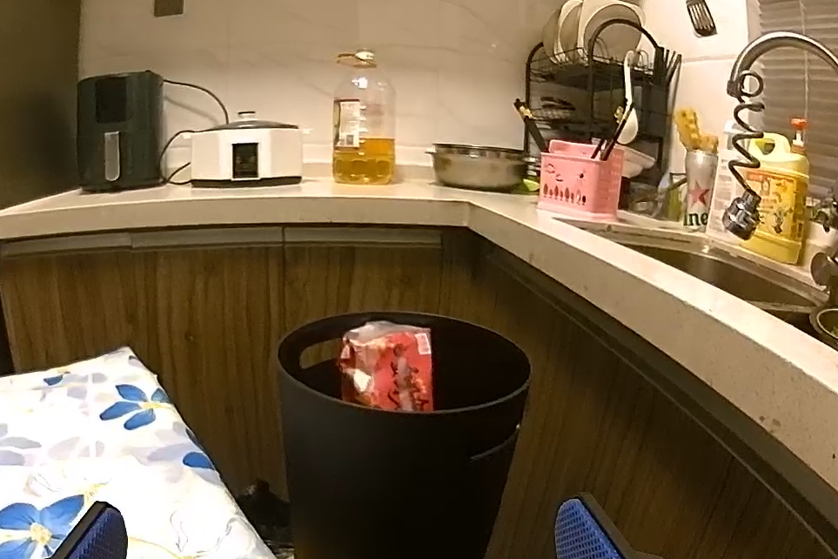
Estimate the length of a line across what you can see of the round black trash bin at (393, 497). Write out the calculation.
True size ≈ 18.6 cm
Edges: (289, 491), (504, 480)
Apparent size = √((504 − 289)² + (491 − 480)²) = 215 px
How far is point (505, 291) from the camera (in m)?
0.818
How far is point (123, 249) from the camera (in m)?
0.936
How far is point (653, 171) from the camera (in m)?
1.058
